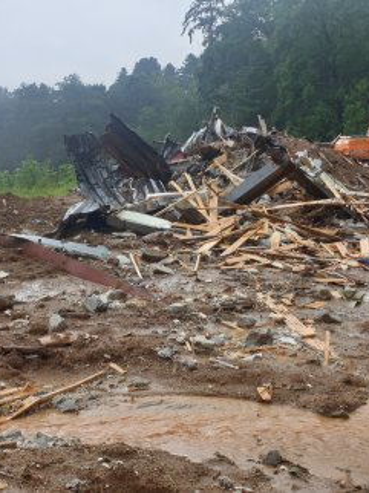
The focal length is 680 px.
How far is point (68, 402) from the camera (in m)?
5.266
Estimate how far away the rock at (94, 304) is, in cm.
763.3
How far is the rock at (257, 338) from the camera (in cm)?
653.5
